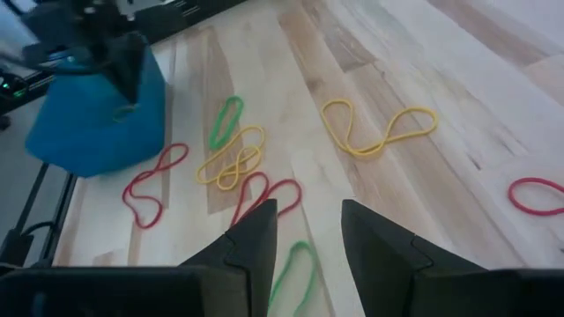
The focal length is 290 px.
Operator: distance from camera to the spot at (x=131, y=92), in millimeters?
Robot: 362 mm.
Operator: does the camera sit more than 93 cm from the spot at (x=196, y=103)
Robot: No.
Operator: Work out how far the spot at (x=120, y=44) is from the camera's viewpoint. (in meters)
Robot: 0.326 m.
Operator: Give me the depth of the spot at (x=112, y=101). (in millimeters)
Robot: 425 mm.
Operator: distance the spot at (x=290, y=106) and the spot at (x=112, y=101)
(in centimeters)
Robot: 28.6 cm.
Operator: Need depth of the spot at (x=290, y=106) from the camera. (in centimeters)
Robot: 31.9 cm.
